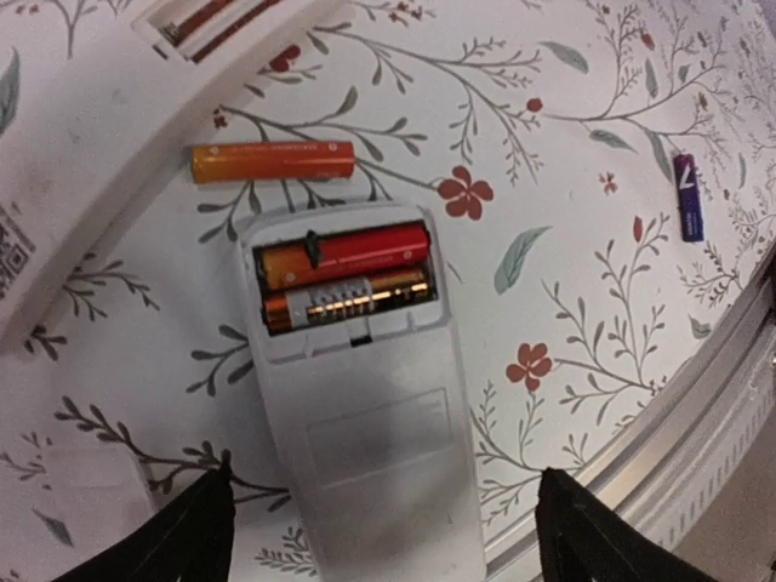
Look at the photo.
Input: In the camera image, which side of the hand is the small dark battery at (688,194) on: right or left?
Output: right
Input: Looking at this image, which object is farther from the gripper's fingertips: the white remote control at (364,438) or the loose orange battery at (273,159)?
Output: loose orange battery
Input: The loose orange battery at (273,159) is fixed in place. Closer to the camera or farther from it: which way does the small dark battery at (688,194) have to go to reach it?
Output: closer
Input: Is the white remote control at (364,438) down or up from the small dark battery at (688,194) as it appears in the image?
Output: down
